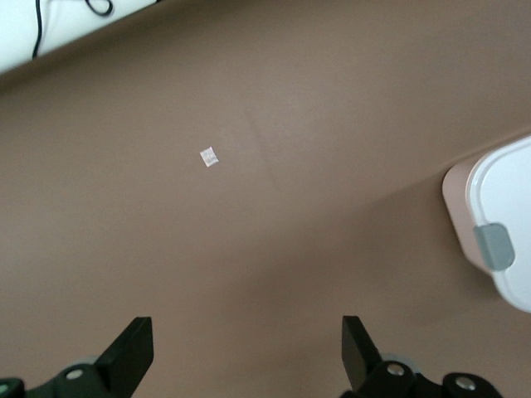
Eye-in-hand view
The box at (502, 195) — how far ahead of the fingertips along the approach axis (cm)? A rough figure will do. 26
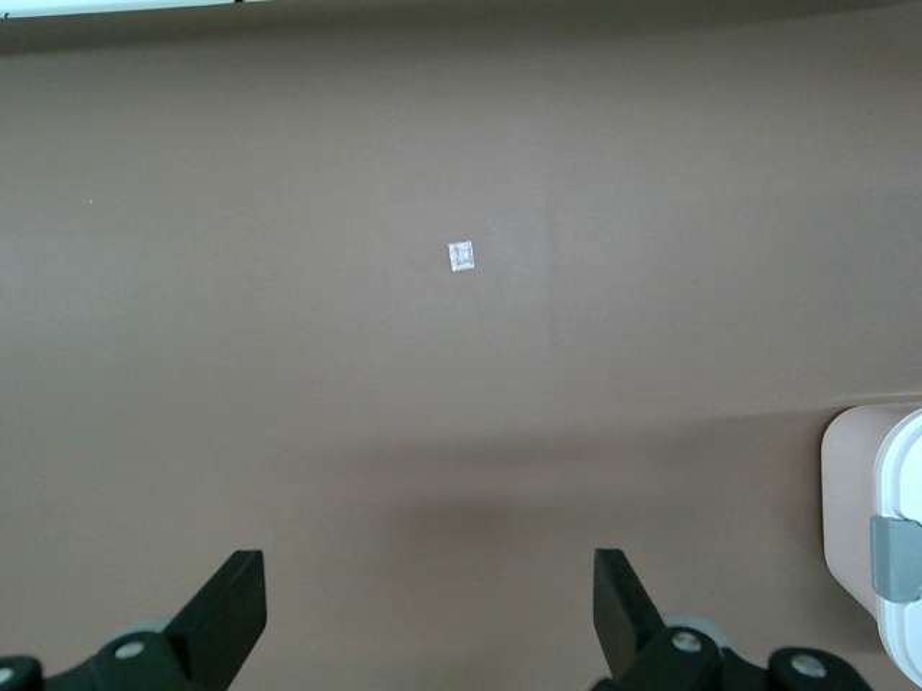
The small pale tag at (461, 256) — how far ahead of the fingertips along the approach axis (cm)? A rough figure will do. 41
